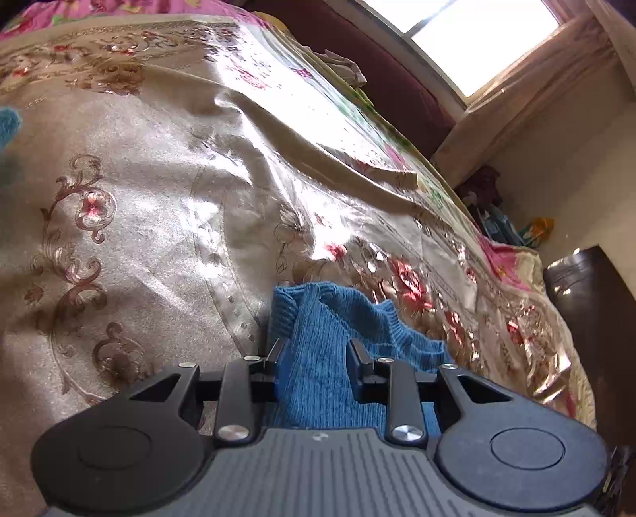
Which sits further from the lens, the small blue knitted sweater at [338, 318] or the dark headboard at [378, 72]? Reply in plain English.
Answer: The dark headboard sits farther back.
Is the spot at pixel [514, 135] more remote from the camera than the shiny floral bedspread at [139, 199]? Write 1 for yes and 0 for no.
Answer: 1
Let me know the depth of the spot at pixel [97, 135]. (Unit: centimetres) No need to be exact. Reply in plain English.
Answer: About 16 centimeters.
